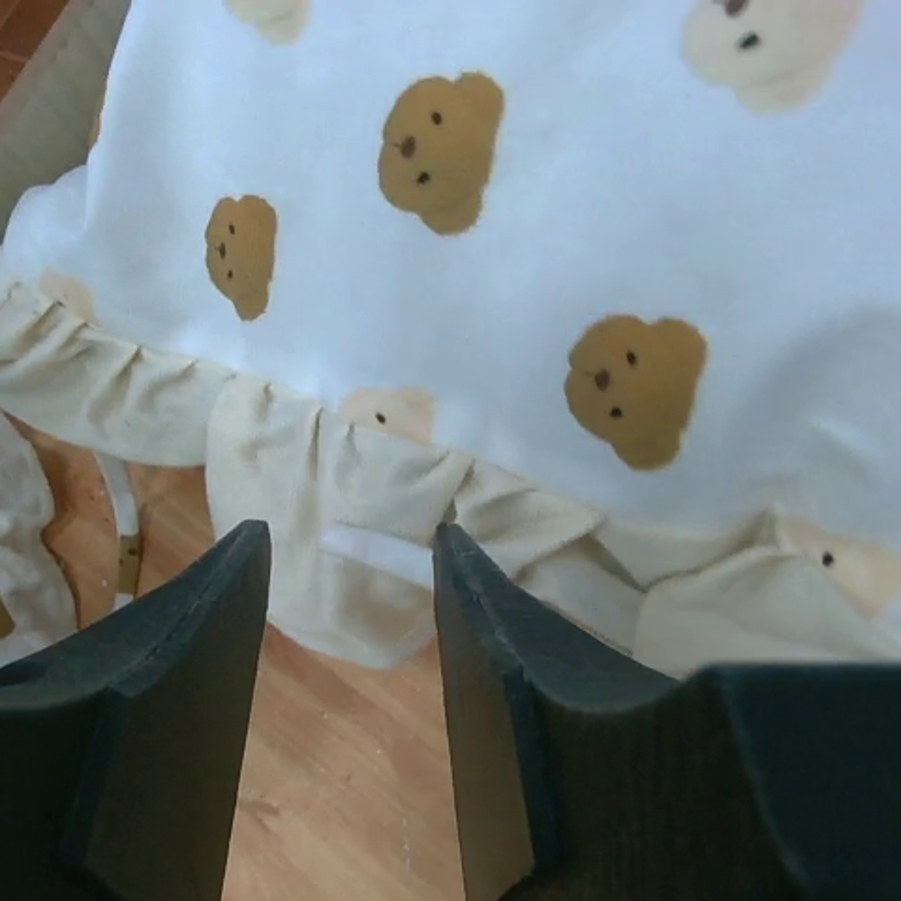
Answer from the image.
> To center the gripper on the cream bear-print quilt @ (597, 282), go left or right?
Right.
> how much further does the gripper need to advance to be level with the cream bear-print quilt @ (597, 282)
2.4 inches.
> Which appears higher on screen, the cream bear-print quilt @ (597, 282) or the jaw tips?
The cream bear-print quilt @ (597, 282).
